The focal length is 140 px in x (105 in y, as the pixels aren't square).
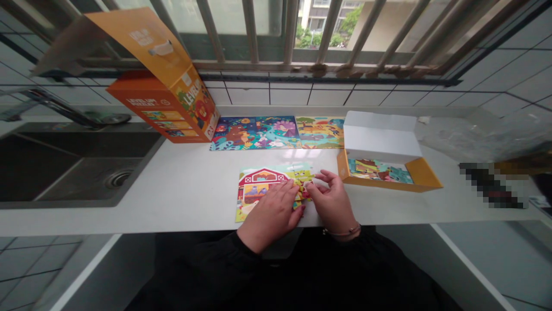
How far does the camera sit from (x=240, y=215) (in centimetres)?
32.2

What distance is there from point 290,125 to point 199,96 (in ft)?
1.058

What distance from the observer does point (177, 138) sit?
445 millimetres

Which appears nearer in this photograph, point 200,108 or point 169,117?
point 169,117

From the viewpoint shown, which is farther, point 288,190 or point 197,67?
point 197,67

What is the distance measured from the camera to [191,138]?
44.6cm

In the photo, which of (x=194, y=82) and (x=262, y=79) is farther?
(x=262, y=79)

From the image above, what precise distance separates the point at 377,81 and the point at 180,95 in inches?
24.06

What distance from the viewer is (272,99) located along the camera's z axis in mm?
529

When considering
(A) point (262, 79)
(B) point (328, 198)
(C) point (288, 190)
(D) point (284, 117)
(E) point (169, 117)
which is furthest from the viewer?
(D) point (284, 117)

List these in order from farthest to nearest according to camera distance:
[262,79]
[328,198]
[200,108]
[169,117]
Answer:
1. [262,79]
2. [200,108]
3. [169,117]
4. [328,198]

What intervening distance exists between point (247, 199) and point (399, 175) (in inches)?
17.25

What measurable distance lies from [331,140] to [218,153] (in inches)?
15.60

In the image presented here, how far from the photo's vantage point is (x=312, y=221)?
32.3 centimetres

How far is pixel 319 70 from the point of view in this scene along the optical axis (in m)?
0.439

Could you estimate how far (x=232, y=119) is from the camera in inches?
22.42

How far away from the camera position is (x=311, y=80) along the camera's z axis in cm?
46.5

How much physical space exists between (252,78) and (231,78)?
66 millimetres

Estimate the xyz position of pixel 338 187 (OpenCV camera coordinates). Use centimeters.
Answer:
(12.7, 9.2, 30.0)

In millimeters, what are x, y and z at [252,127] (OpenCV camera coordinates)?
(-107, -146, 536)

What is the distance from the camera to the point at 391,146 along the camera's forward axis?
1.416 ft

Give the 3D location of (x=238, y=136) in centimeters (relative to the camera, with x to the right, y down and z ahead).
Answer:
(-15.1, -9.5, 50.0)

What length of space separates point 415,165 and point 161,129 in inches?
29.83
